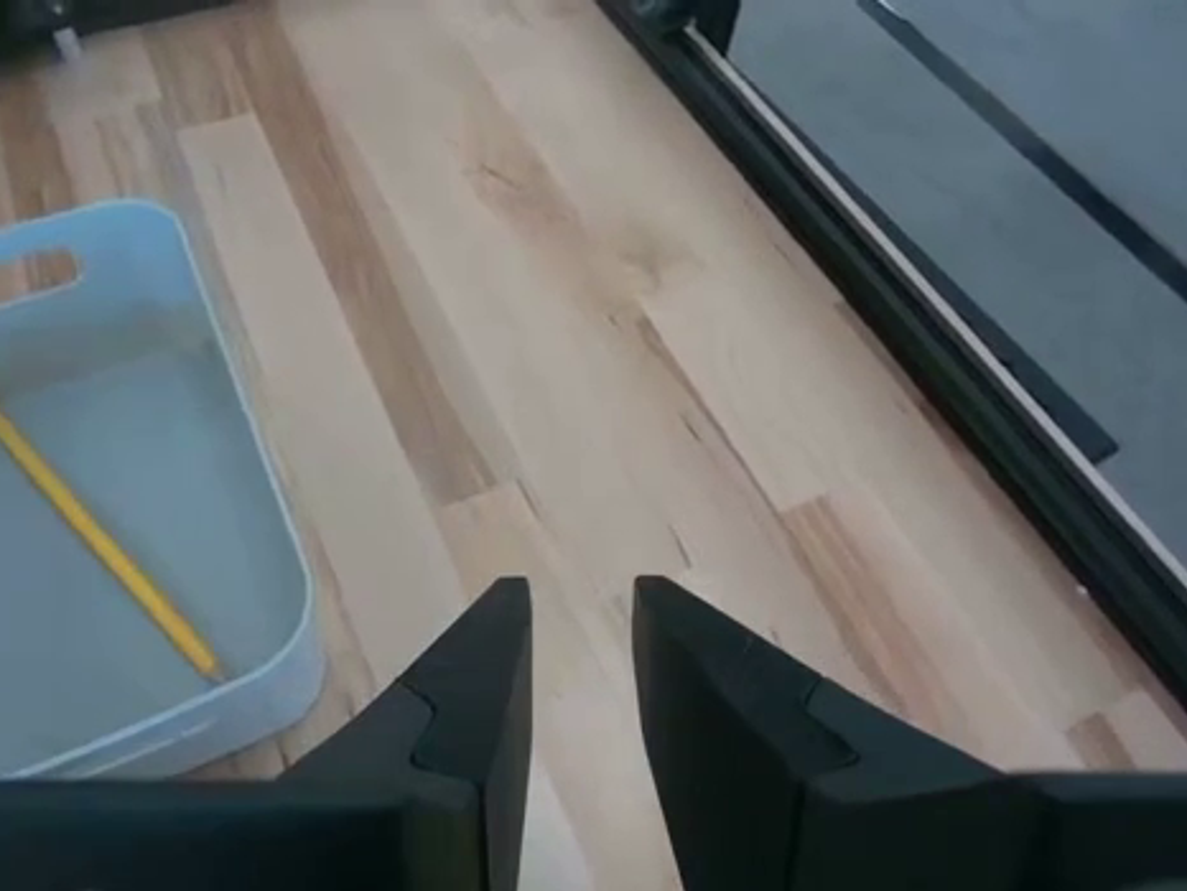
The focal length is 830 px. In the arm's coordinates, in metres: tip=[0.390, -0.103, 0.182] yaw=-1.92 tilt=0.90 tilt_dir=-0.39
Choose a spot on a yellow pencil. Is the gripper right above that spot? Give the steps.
Yellow pencil: pixel (95, 538)
Going straight down, the gripper lands at: (504, 818)
Gap right in the picture ≈ -0.159 m
Gap up in the picture ≈ 0.097 m
Picture right, in the arm's axes = (cos(yaw), sin(yaw)) = (cos(-1.92), sin(-1.92)) = (-0.342, -0.940)
Picture up, in the arm's axes = (-sin(yaw), cos(yaw)) = (0.940, -0.342)
Move = gap right × picture right + gap up × picture up = -0.159 × (-0.342, -0.940) + 0.097 × (0.940, -0.342) = (0.146, 0.116) m
Goal = tip + move = (0.390, -0.103) + (0.146, 0.116) = (0.536, 0.013) m
Distance to move = √(0.146² + 0.116²) = 0.186 m
Lined up (within 0.02 m)? 0.186 ≥ 0.02, so no
